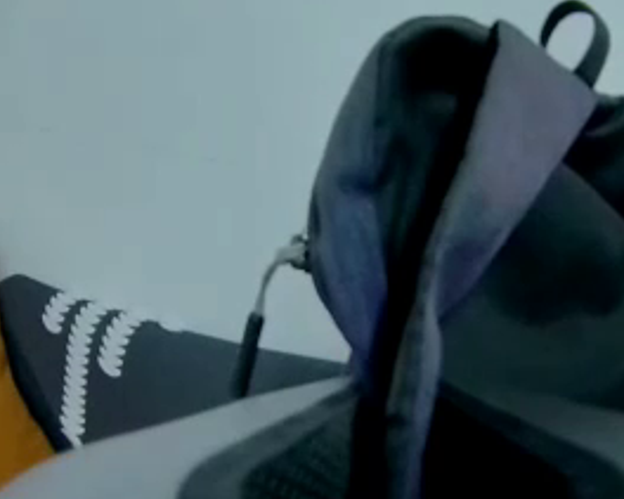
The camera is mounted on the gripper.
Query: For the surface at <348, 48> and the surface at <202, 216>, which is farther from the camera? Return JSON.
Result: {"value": "surface at <202, 216>"}
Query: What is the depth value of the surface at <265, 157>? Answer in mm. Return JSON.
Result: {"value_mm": 593}
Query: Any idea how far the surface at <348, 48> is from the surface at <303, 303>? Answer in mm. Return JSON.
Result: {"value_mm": 450}
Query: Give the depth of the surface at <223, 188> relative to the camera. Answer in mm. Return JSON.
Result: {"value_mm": 612}
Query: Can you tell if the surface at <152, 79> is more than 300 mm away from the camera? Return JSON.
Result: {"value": true}
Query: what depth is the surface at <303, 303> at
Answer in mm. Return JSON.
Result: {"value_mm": 638}
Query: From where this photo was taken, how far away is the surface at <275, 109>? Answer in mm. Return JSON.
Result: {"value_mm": 575}
